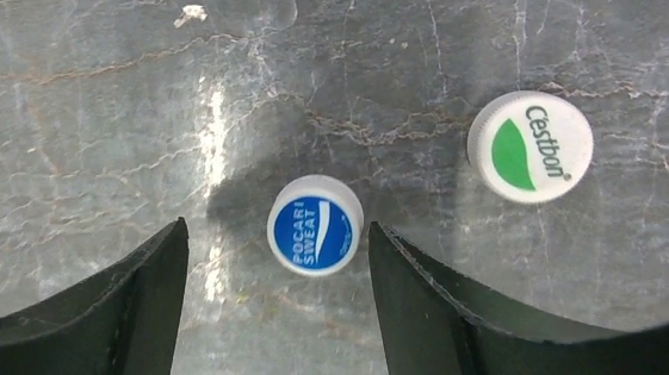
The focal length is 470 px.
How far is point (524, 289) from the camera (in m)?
0.152
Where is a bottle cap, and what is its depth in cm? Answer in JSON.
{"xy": [530, 141], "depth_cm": 13.0}
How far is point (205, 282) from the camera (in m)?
0.171
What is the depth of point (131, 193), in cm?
16.9
